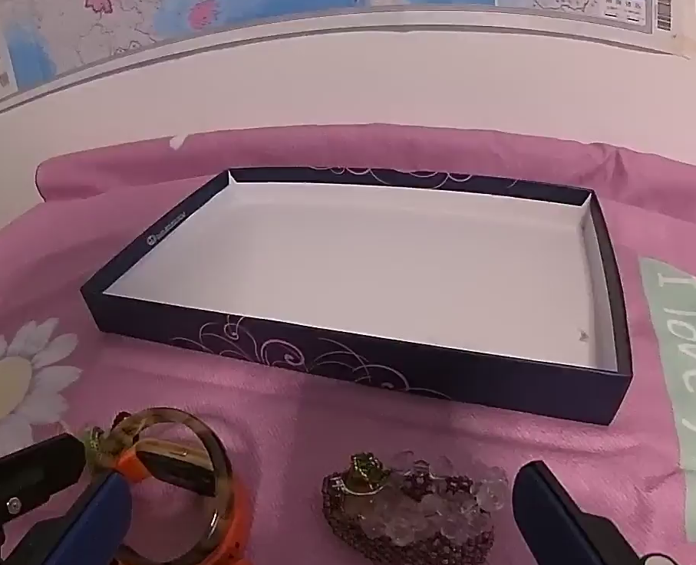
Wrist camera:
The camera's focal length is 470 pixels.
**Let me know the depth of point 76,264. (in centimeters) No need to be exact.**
35 cm

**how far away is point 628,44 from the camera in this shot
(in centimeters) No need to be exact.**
31 cm

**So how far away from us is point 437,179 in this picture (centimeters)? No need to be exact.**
34 cm

